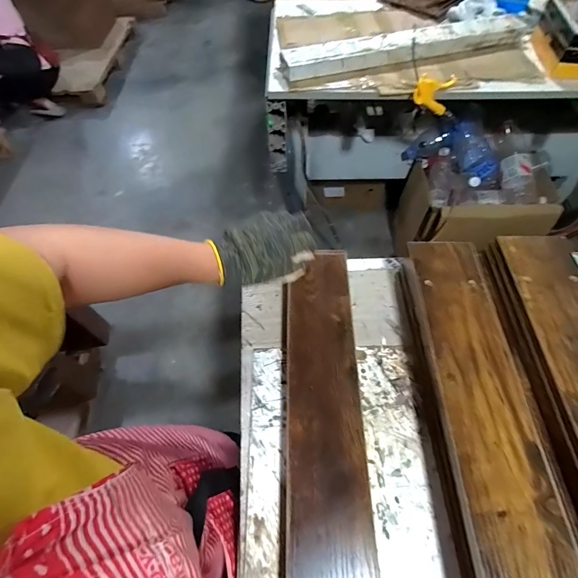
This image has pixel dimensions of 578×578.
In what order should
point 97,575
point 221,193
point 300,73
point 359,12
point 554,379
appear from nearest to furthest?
point 97,575 → point 554,379 → point 300,73 → point 359,12 → point 221,193

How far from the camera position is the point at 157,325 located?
1.52 m

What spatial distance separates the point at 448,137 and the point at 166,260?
4.019ft

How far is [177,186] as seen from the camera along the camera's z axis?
7.410ft

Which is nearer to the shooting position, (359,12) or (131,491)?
(131,491)

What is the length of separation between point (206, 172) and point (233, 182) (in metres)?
0.19

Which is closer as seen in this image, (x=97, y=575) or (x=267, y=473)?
(x=97, y=575)

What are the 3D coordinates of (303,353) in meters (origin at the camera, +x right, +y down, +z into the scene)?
(0.018, 0.079, 0.427)

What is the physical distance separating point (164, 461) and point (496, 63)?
3.836 feet

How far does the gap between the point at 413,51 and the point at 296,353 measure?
891 millimetres

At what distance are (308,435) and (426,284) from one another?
0.23m

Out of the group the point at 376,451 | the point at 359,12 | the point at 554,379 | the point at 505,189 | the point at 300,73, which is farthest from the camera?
the point at 505,189

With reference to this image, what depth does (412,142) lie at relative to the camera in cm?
136.9

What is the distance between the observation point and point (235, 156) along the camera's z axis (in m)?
2.27

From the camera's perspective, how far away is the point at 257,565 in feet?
1.15

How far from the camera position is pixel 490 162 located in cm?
120.6

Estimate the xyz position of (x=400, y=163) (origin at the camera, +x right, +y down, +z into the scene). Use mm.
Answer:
(473, -532, 1466)

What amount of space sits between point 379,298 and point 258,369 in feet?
0.69

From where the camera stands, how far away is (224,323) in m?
1.50

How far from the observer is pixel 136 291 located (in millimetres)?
387

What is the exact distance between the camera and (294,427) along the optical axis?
15.08 inches

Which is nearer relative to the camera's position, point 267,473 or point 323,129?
point 267,473

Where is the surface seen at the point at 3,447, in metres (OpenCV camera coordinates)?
(-0.127, 0.070, 0.153)
